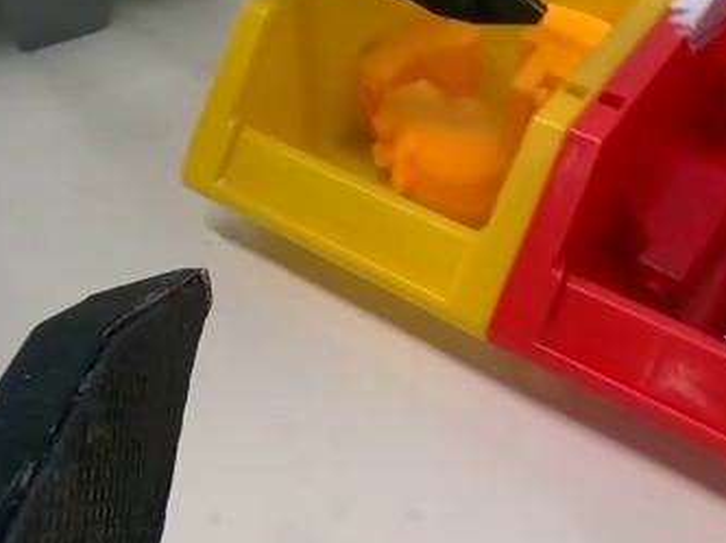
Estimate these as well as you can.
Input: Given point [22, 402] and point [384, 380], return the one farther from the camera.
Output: Point [384, 380]
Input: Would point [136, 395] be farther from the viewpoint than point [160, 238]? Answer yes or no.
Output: No
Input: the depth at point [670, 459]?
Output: Around 9.8 inches
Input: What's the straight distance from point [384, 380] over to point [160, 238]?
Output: Around 4.0 inches
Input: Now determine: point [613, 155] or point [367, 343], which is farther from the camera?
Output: Point [367, 343]
